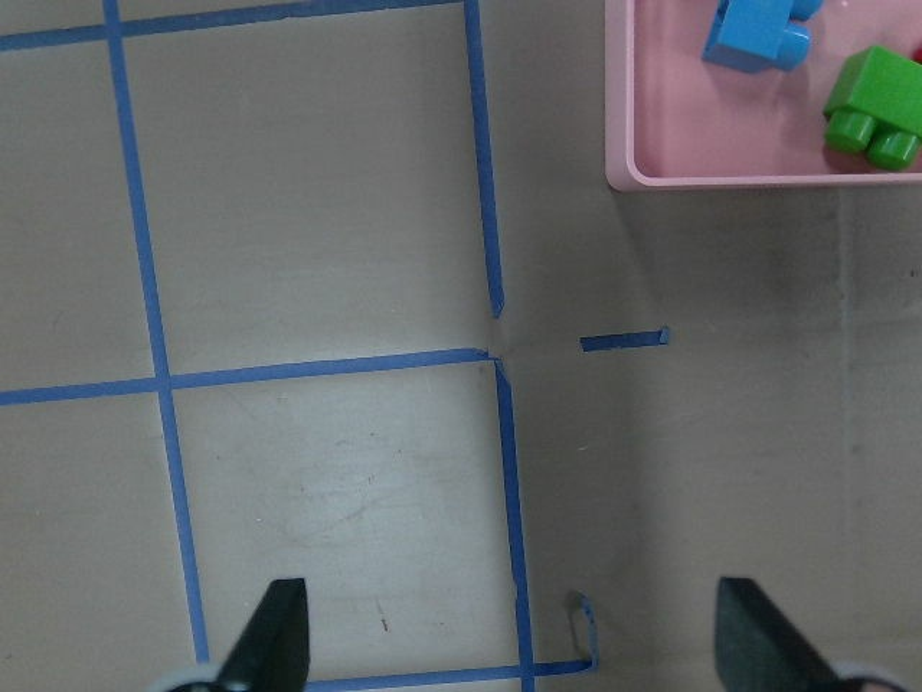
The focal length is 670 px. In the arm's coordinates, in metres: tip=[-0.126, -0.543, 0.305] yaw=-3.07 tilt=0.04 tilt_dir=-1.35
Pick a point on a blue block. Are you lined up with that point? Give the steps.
Blue block: at (754, 36)
Spot straight below the gripper: (488, 398)
Gap right in the picture ~ 0.164 m
Gap up in the picture ~ 0.227 m
Picture right, in the arm's axes = (cos(yaw), sin(yaw)) = (cos(-3.07), sin(-3.07)) = (-0.997, -0.072)
Picture up, in the arm's axes = (-sin(yaw), cos(yaw)) = (0.072, -0.997)
Move = gap right * picture right + gap up * picture up = 0.164 * (-0.997, -0.072) + 0.227 * (0.072, -0.997) = (-0.147, -0.238) m
Goal = tip + move = (-0.126, -0.543) + (-0.147, -0.238) = (-0.273, -0.781) m
Length of the move = sqrt((-0.147)**2 + (-0.238)**2) = 0.280 m
Lined up (within 0.02 m)? 0.280 >= 0.02, so no
